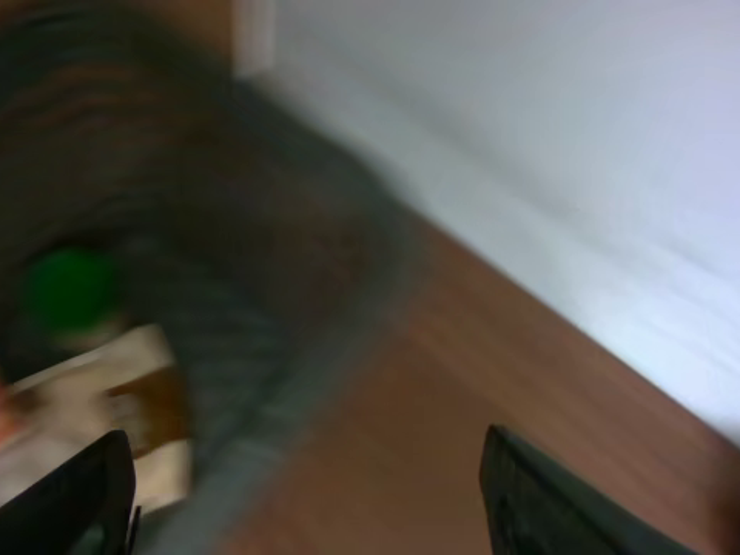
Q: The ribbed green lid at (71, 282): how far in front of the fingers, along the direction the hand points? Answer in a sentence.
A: The approach depth from the fingertips to the ribbed green lid at (71, 282) is about 29.7 centimetres.
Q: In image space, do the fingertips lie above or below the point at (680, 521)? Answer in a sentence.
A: In the shot, the fingertips are above the point at (680, 521).
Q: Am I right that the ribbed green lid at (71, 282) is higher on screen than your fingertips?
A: Yes.
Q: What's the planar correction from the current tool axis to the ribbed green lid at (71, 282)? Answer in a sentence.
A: To line the gripper up with the ribbed green lid at (71, 282) in its own frame, it should move 19.7 centimetres to the left and 11.2 centimetres down.
